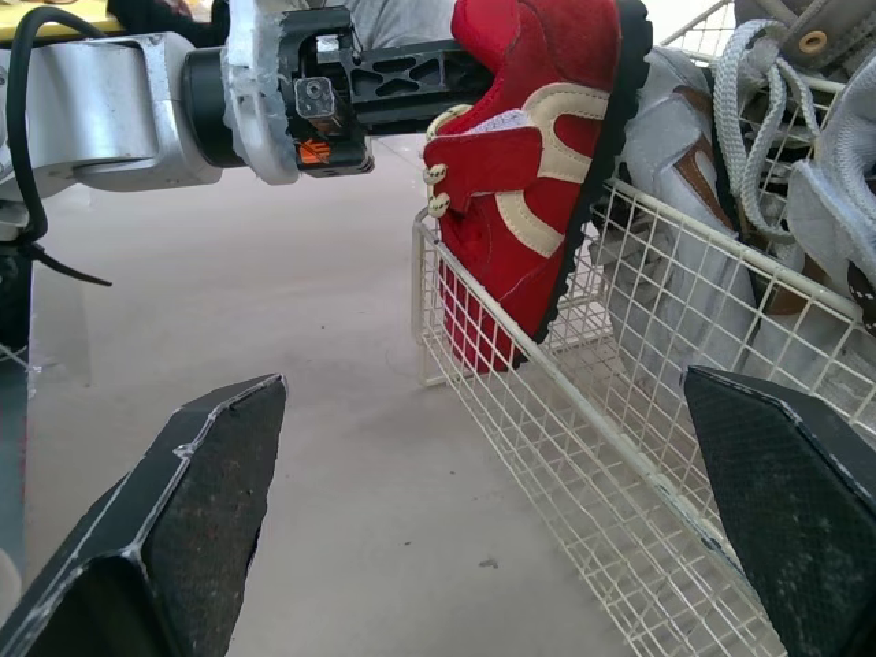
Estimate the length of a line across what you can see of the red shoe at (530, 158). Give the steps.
Actual span ≈ 6.9 cm
Edge pixels: (429, 137), (610, 175)
Span in pixels = sqrt((610 - 429)^2 + (175 - 137)^2) = 185 px
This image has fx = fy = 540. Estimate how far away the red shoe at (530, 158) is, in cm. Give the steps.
Depth = focal length * actual span / span in pixels = 540 * 6.9 / 185 = 20.1 cm
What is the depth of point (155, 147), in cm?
21.6
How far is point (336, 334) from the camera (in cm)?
37.2
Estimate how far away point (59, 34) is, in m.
0.212
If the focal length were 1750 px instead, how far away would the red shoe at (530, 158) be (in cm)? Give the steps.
Depth = focal length * actual span / span in pixels = 1750 * 6.9 / 185 = 65.3 cm
